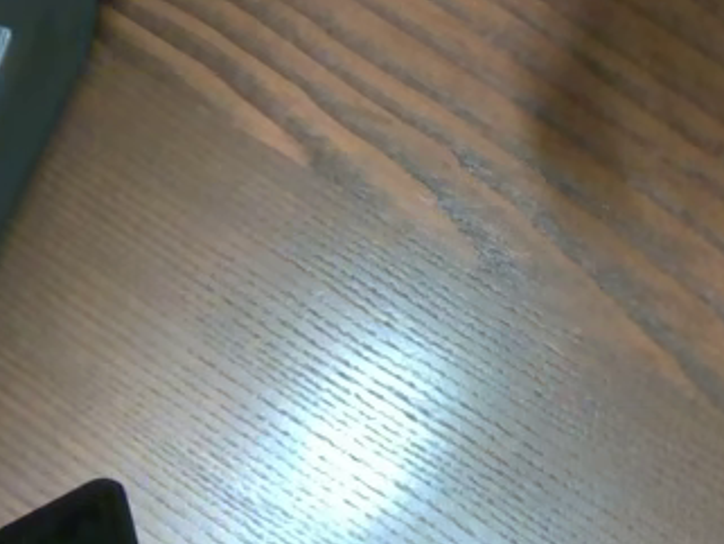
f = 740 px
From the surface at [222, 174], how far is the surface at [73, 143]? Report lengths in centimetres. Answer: 5.1 cm.
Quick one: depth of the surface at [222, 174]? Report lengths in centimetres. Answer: 23.6 cm.
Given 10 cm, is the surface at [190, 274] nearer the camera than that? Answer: No.
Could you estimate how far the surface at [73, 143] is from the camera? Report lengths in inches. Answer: 9.8 in.
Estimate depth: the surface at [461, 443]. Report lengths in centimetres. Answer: 22.5 cm.
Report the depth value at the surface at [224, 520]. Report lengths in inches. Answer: 9.9 in.
